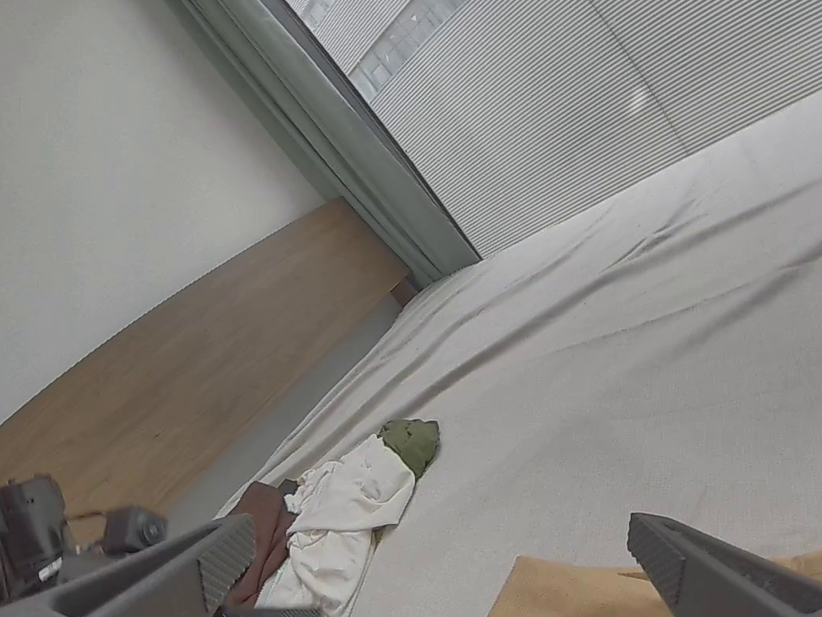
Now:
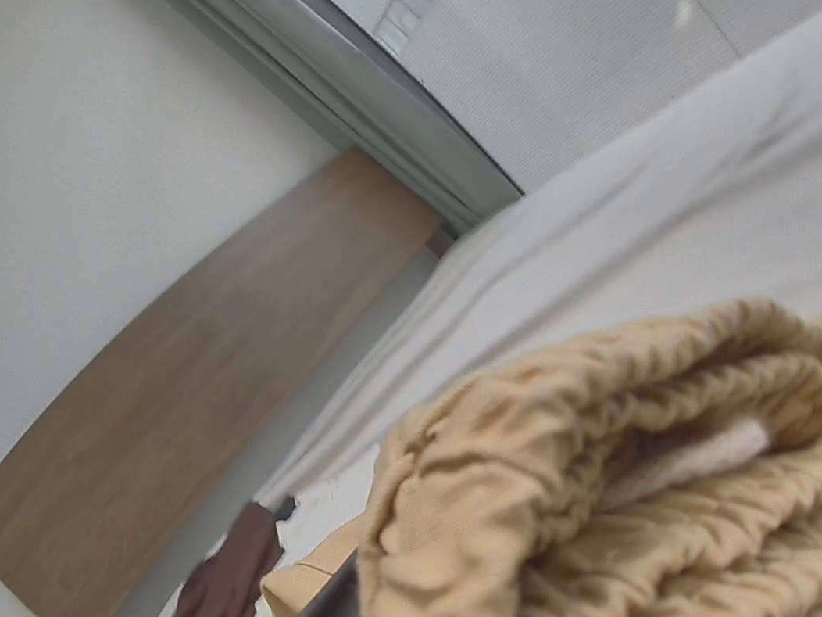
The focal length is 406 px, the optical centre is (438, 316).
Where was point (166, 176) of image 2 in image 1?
[172, 197]
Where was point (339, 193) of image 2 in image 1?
[324, 237]
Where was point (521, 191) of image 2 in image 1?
[479, 256]
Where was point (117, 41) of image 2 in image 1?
[139, 62]
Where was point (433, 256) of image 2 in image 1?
[397, 304]
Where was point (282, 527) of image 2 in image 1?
[290, 498]
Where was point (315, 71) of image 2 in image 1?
[317, 127]
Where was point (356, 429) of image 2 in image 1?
[344, 430]
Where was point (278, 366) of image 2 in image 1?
[261, 380]
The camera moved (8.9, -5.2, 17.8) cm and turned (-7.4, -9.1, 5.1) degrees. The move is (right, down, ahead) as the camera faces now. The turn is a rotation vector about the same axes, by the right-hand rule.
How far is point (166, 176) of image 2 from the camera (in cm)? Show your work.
Same point in image 1: (172, 197)
Lens distortion: too large to triangulate
Depth ≈ 96.9 cm
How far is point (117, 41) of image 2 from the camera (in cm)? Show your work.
Same point in image 1: (139, 62)
Lens distortion: too large to triangulate
Depth ≈ 95.2 cm
